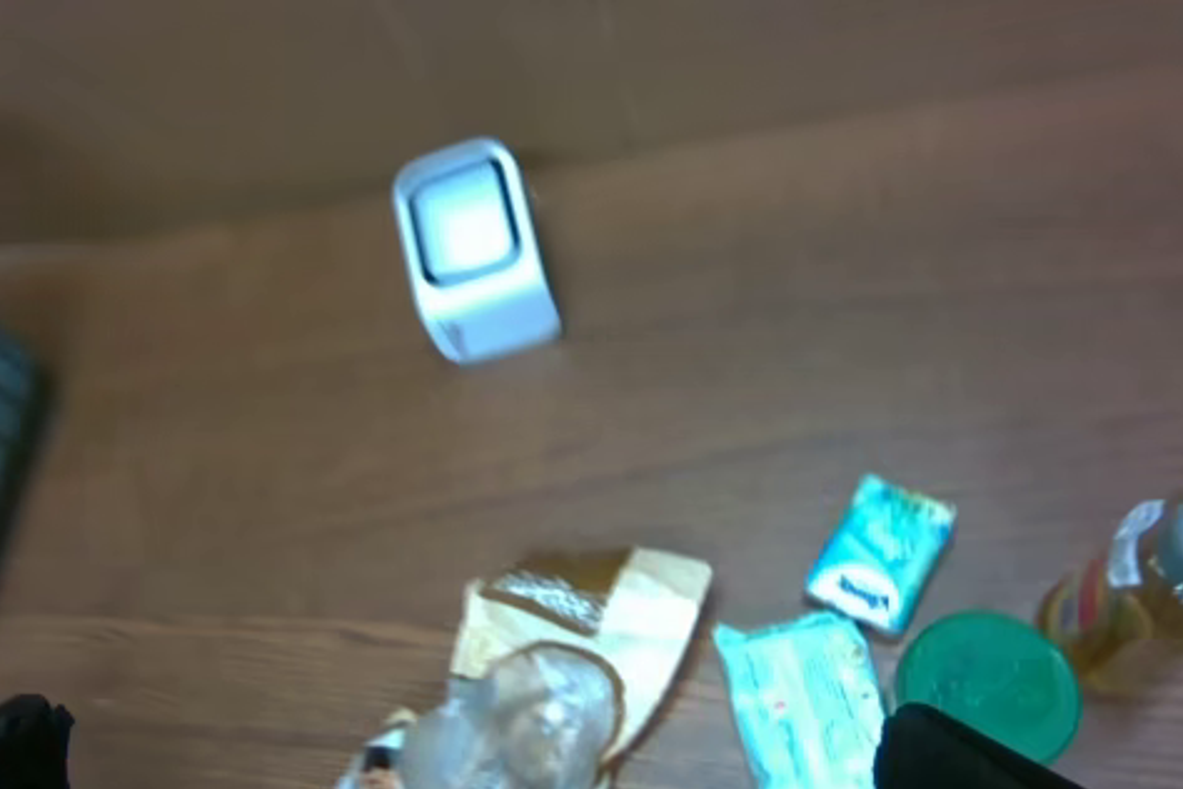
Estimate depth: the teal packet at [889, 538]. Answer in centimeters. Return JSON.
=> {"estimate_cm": 42.1}
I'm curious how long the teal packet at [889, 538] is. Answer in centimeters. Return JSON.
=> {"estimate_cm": 7.2}
